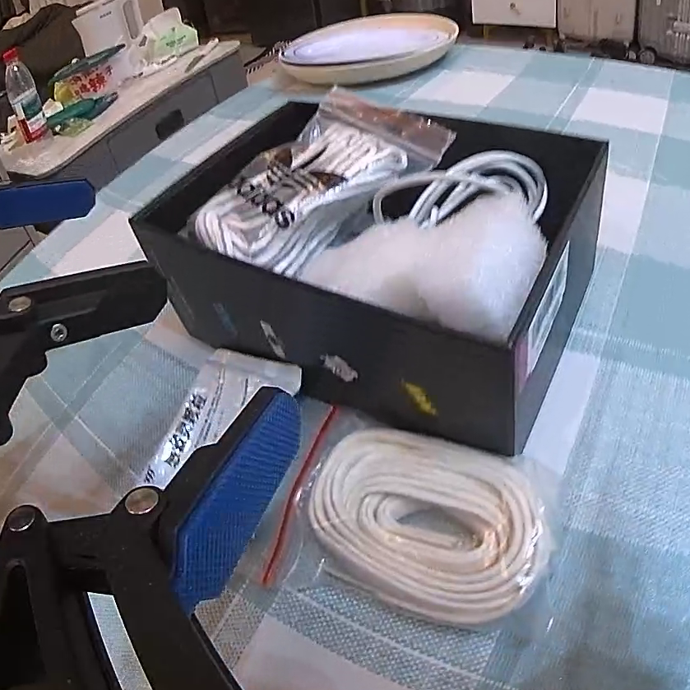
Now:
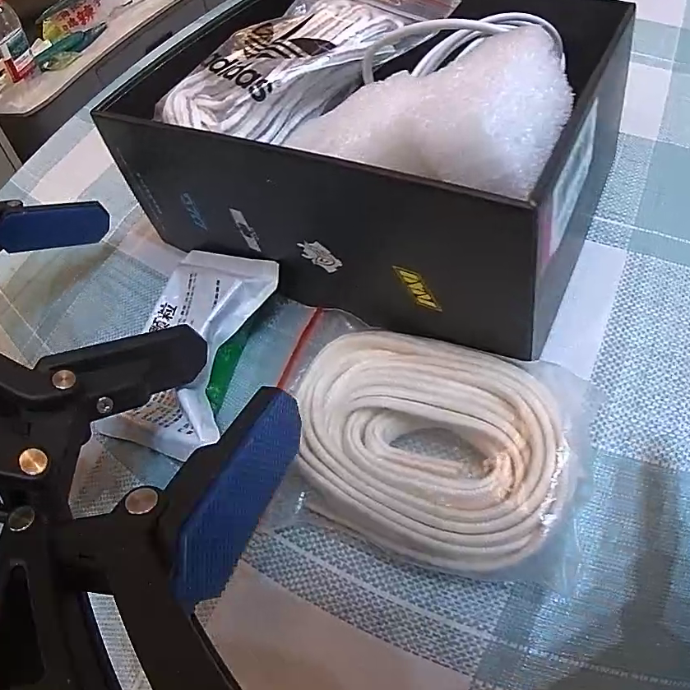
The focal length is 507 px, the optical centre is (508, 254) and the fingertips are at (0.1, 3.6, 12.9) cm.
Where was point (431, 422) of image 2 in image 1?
[430, 504]
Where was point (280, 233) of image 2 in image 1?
[303, 346]
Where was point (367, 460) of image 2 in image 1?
[377, 533]
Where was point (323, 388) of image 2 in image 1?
[341, 474]
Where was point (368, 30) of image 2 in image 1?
[376, 162]
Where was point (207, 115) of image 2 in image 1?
[237, 236]
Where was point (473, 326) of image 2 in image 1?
[464, 429]
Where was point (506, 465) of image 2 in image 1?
[491, 539]
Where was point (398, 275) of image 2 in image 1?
[404, 386]
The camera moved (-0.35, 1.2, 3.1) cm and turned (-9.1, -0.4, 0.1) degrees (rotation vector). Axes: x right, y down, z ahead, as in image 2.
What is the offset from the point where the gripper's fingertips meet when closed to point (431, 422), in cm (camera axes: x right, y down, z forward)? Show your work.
Match in image 1: (430, 504)
Lens distortion: too large to triangulate
Estimated depth ≈ 12.4 cm
Right of the camera ≈ -2.0 cm
Down from the camera ≈ 4.3 cm
From the fingertips = (right, down, depth) - fingertips = (-2.0, 4.3, 12.4) - (0.1, 3.6, 12.9) = (-2.1, 0.7, -0.5) cm
Would closing now pinch that exact spot? maybe
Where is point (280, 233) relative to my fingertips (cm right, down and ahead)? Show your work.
Match in image 1: (303, 346)
Lens distortion: too large to triangulate
Estimated depth ≈ 13.8 cm
Right of the camera ≈ -6.7 cm
Down from the camera ≈ -0.6 cm
From the fingertips = (right, down, depth) - fingertips = (-6.7, -0.6, 13.8) - (0.1, 3.6, 12.9) = (-6.8, -4.2, 0.9) cm
Would closing now pinch that exact spot? no
